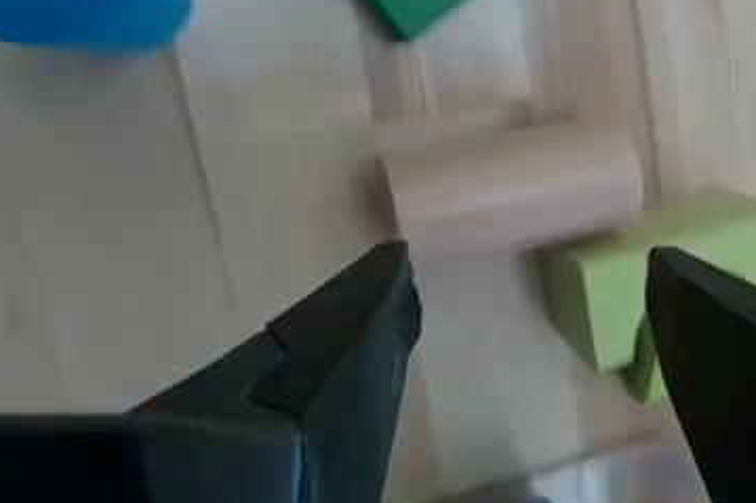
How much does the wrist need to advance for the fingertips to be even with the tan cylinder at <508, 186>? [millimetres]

About 53 mm

